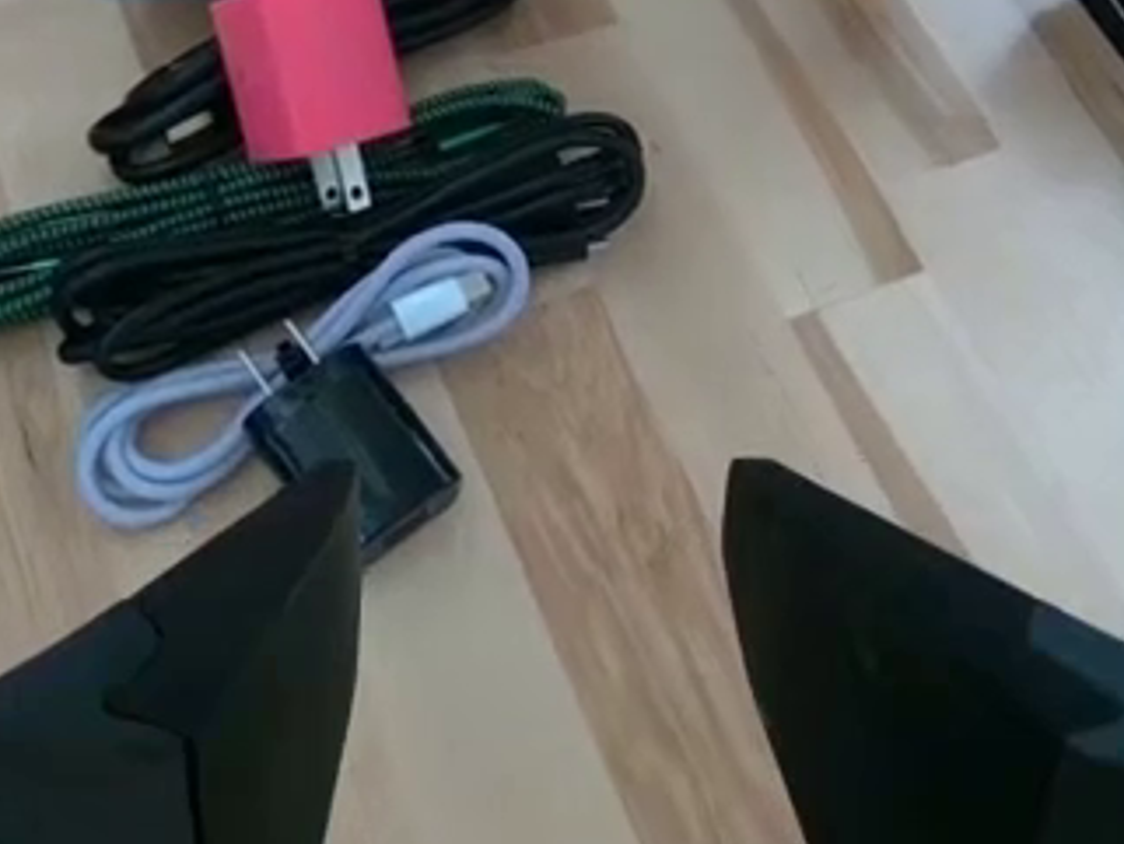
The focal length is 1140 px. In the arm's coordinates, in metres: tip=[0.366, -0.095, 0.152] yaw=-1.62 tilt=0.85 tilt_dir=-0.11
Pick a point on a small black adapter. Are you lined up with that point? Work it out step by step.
Small black adapter: pixel (341, 432)
Spot straight below the gripper: (449, 749)
Error right in the picture ≈ -0.025 m
Error up in the picture ≈ 0.058 m
Picture right, in the arm's axes = (cos(yaw), sin(yaw)) = (cos(-1.62), sin(-1.62)) = (-0.049, -0.999)
Picture up, in the arm's axes = (-sin(yaw), cos(yaw)) = (0.999, -0.049)
Move = error right × picture right + error up × picture up = -0.025 × (-0.049, -0.999) + 0.058 × (0.999, -0.049) = (0.059, 0.022) m
Target = tip + move = (0.366, -0.095) + (0.059, 0.022) = (0.425, -0.073) m
Length of the move = √(0.059² + 0.022²) = 0.063 m
Lined up (within 0.02 m)? 0.063 ≥ 0.02, so no
